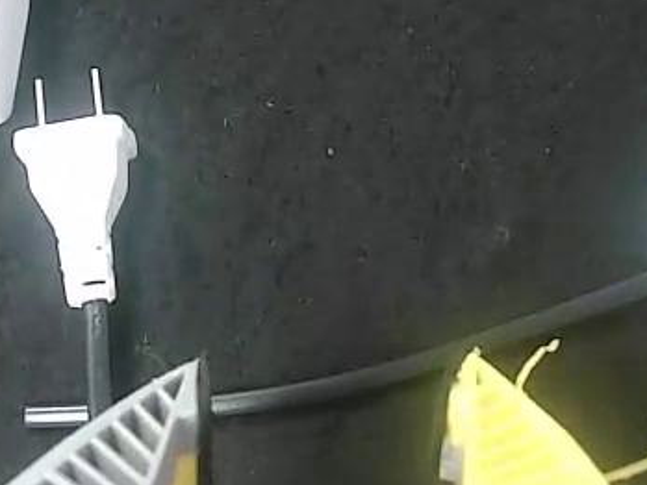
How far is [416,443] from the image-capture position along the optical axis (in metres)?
0.17

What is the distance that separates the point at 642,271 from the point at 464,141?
4.8cm

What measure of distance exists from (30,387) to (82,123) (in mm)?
57

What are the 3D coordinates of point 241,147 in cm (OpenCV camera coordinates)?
(-1.9, -2.2, 19.6)

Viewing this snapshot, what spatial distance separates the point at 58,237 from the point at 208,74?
2.23 inches

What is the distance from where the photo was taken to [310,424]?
6.71 inches

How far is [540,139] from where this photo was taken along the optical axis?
19.5 cm

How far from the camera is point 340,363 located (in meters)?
0.17

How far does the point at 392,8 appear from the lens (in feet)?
0.69

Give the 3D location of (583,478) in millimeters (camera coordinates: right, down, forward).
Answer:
(30, 28, 100)

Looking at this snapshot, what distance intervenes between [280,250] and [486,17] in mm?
78

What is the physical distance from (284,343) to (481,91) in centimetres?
7.6

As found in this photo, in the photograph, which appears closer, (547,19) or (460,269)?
(460,269)

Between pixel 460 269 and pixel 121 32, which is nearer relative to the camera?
pixel 460 269

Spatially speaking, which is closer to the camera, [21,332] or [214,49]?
[21,332]

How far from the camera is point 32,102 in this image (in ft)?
0.66

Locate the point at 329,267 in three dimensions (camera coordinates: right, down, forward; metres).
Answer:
(0.001, 0.005, 0.184)

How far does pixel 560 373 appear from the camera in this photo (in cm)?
17.3

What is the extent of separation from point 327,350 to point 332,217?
3.1cm

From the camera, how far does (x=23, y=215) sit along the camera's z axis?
19.0cm

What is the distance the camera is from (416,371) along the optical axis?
0.17 m
